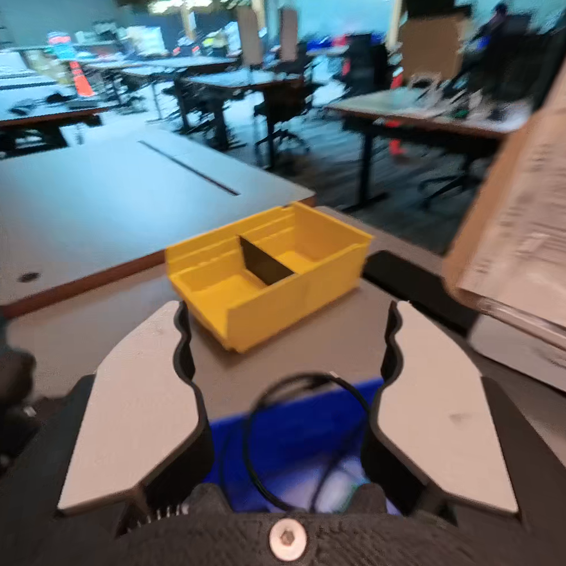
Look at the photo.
Q: Compare the depth of the blue bin at (290, 432) and point (63, 195). Which is farther?
A: Point (63, 195).
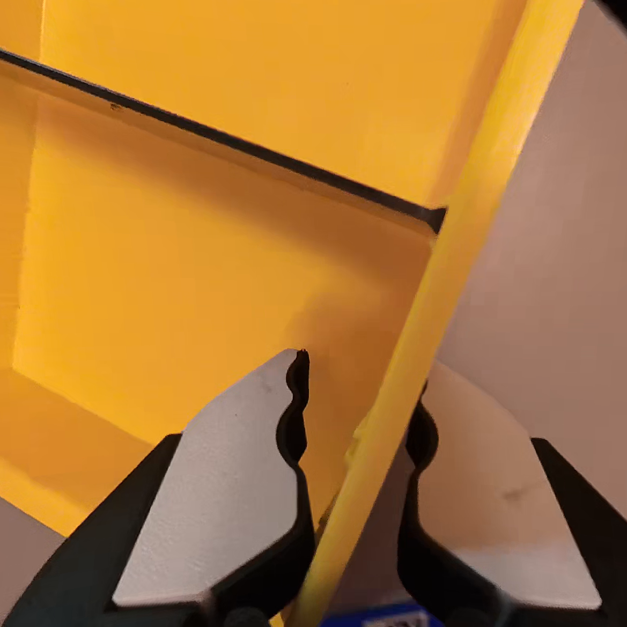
Q: Compare the depth of the yellow bin at (205, 37) and the thin black divider at (177, 120). Which is farther?
A: The yellow bin.
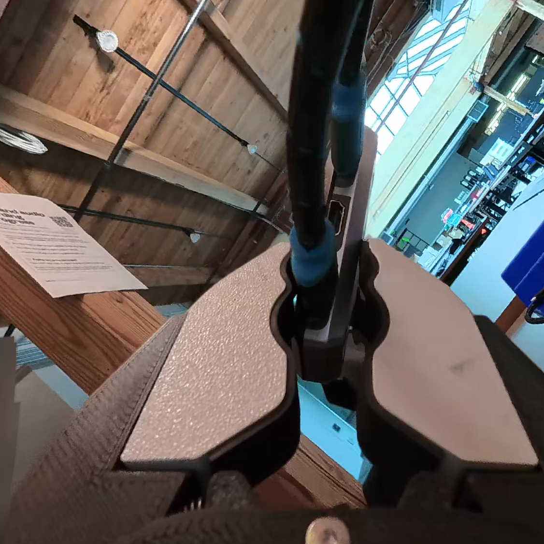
Q: Compare the depth of point (15, 181) and the switch at (354, 258). Which is farther?
A: Point (15, 181).
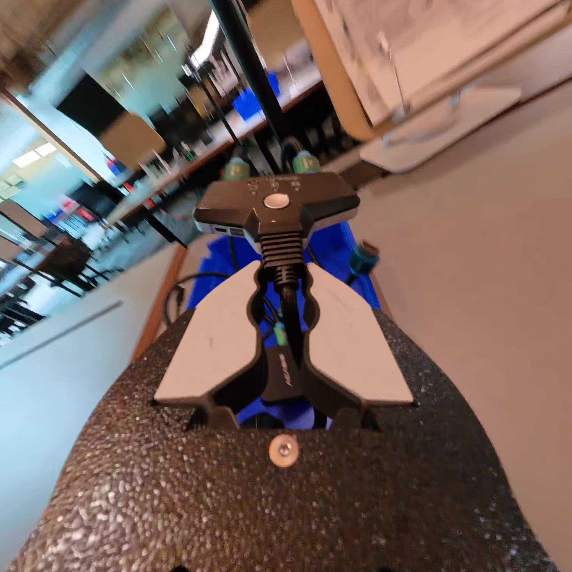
Q: Compare the depth of the blue bin at (334, 244) and the black adapter at (284, 374). Which is farther?
A: The blue bin.
